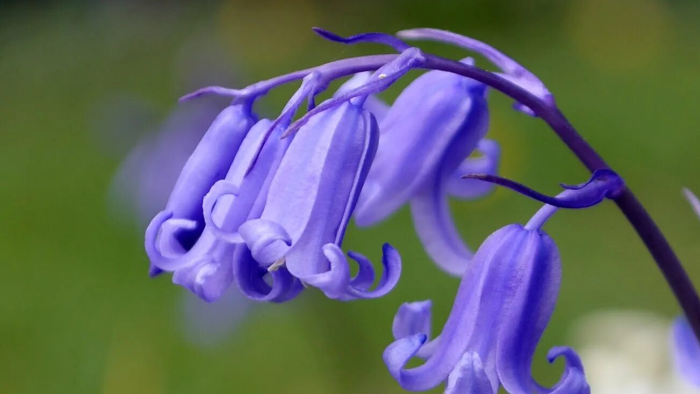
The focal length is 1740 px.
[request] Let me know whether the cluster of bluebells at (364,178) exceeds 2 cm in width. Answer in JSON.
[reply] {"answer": true}
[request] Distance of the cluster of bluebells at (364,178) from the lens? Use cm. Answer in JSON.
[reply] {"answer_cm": 14.4}
